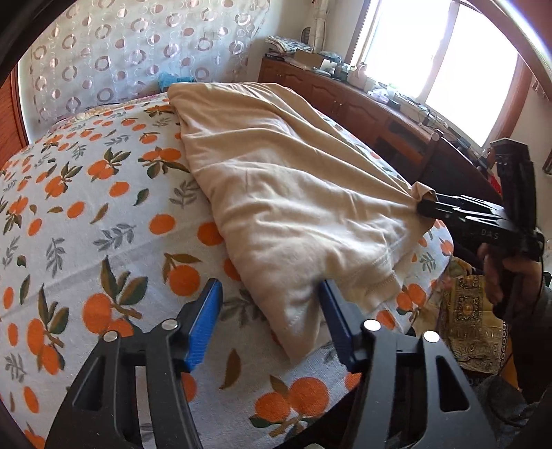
**Tell me the distance from the viewpoint to the cluttered wooden cabinet at column 345, row 99. Measure in meters.**
1.166 metres.

**Determine whether the beige garment at column 276, row 179 is positioned at a distance of less than 0.33 metres from the camera. Write 1 for yes and 0 for no.**
1

**ok so point column 394, row 115 and the orange-print cover at column 103, row 208, which one is further away from the camera in this shot**
Point column 394, row 115.

